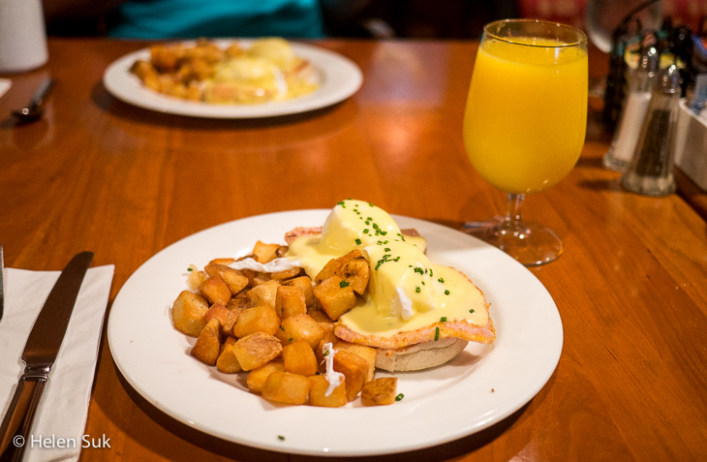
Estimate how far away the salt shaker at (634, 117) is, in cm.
59.5
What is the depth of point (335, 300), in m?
0.376
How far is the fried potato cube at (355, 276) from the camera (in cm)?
37.9
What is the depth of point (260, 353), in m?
0.350
